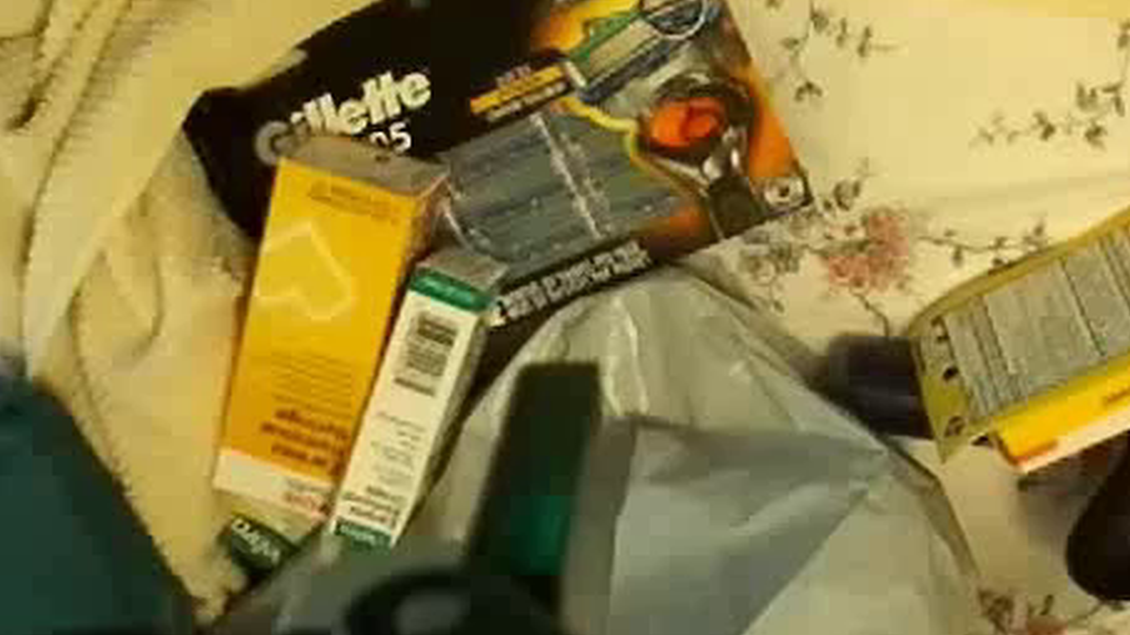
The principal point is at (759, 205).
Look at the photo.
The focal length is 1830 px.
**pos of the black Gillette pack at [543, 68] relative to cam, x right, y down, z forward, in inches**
(-3.1, -2.0, 25.6)

